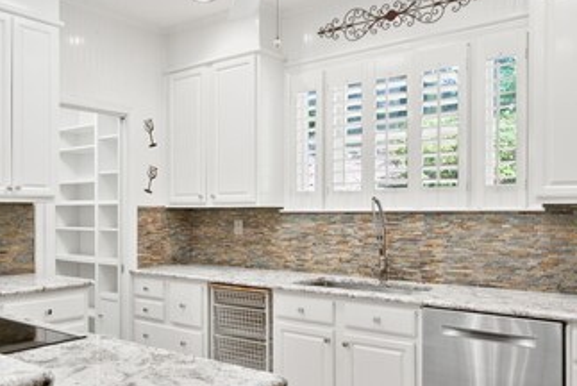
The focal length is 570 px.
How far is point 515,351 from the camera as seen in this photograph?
2.70 meters

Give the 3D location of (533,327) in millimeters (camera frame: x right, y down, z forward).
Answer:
(1076, 604, 2661)

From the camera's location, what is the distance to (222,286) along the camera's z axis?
3.78m

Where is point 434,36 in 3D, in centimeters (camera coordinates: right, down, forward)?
(87, -94, 364)

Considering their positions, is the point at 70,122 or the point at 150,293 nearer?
the point at 150,293

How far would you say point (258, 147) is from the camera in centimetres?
408

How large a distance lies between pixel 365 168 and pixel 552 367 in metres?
1.68

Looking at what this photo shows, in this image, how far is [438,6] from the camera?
364 centimetres

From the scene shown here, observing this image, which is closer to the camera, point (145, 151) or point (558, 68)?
point (558, 68)

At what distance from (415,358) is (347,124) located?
64.6 inches

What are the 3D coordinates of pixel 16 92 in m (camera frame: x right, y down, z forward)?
(-1.60, -0.59, 3.24)

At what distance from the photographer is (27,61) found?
331cm

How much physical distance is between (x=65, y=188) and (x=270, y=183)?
2.46 meters

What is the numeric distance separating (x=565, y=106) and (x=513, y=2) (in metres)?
0.78

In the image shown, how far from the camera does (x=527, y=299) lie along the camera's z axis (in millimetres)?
3006

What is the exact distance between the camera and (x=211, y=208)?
4.51 m

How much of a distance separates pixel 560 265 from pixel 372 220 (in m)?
1.12

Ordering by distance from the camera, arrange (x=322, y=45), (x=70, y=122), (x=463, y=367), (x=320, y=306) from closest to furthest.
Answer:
(x=463, y=367) → (x=320, y=306) → (x=322, y=45) → (x=70, y=122)

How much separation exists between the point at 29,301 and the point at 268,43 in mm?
2413

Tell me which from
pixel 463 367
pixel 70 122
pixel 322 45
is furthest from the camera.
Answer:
pixel 70 122

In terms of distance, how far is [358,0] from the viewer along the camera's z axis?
3.95 metres

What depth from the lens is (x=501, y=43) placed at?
135 inches

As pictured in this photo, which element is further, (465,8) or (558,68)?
(465,8)
